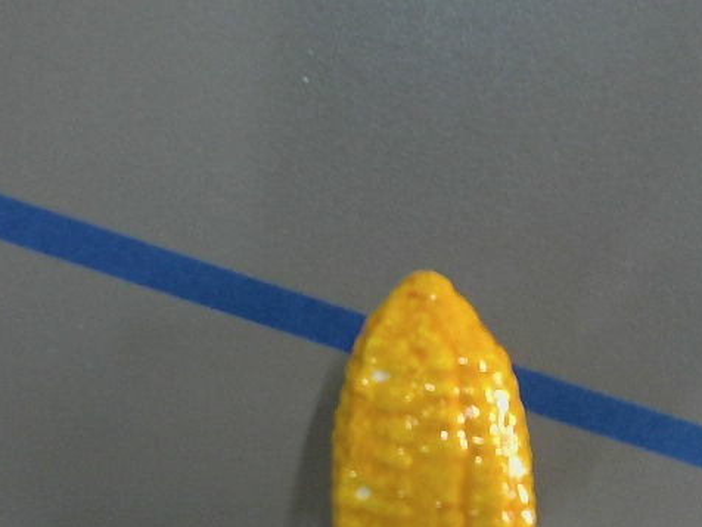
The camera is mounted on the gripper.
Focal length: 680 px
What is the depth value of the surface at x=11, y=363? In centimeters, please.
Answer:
16.0 cm
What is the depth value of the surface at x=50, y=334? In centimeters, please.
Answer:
16.0 cm
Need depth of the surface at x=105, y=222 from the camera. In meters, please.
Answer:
0.158 m
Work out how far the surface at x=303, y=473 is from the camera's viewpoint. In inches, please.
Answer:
6.5 in
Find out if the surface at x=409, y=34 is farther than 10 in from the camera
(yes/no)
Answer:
No
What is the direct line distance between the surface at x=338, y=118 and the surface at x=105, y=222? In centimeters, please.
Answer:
5.8 cm
